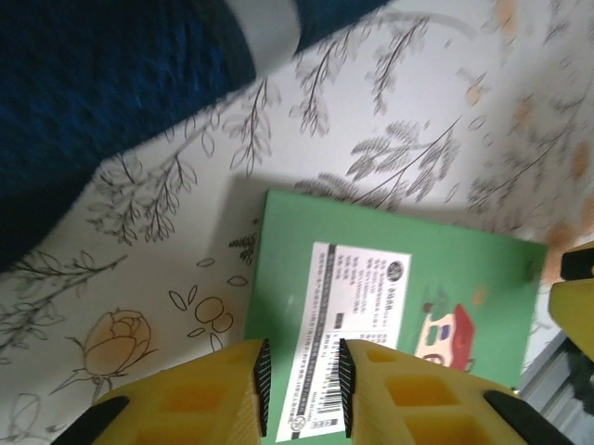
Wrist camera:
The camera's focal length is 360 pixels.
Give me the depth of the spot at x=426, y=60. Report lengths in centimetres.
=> The spot at x=426, y=60 sits about 14.1cm away.
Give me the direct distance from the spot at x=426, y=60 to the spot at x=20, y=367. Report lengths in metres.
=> approx 0.163m
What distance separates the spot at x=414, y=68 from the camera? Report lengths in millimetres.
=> About 138mm from the camera.
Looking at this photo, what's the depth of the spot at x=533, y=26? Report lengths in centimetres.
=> It's about 17.2cm away.
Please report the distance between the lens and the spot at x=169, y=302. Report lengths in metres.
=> It's about 0.104m away.
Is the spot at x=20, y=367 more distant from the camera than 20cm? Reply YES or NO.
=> NO
